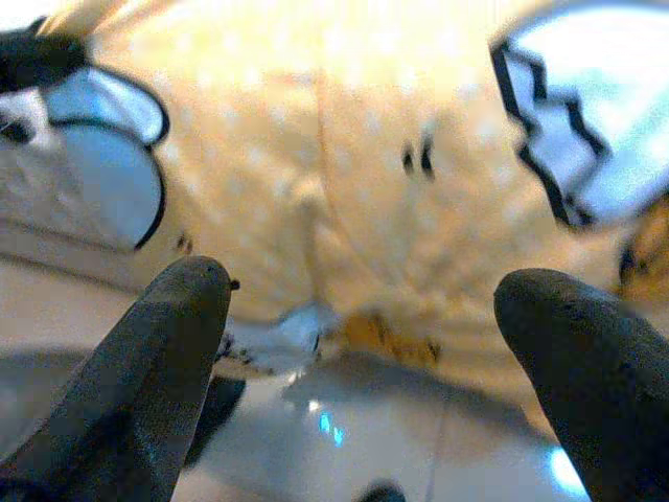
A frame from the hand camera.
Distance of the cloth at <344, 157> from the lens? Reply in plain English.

Measured from the camera, the cloth at <344, 157> is 24.1 centimeters away.

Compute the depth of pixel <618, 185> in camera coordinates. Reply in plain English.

The estimated depth of pixel <618, 185> from the camera is 20.8 centimeters.

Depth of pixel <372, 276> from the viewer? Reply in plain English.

From the viewpoint of this photo, pixel <372, 276> is 30.4 centimeters away.

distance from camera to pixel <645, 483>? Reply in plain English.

From the look of it, pixel <645, 483> is 6.2 centimeters from the camera.

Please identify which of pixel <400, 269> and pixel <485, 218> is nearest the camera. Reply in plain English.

Checking pixel <400, 269> against pixel <485, 218>, the one with less depth is pixel <485, 218>.

